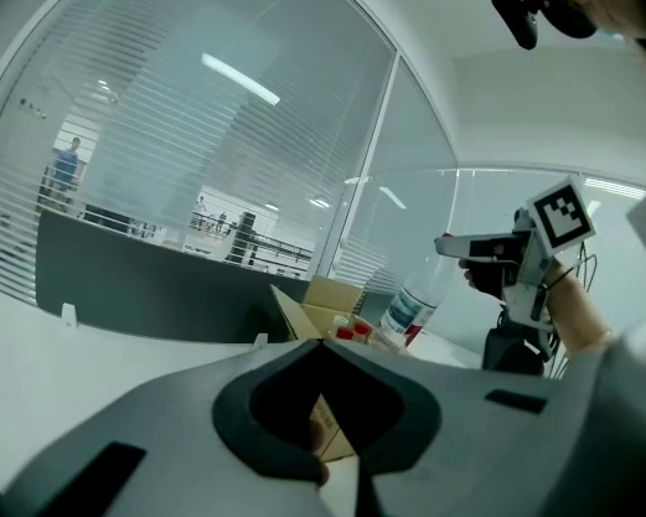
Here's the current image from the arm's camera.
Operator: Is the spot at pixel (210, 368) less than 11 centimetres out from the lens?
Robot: yes
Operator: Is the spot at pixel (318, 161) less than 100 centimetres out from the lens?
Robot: yes
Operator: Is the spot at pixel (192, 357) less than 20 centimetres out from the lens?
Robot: no
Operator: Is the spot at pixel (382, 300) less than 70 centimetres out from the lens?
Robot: no
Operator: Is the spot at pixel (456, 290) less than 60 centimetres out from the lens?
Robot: no
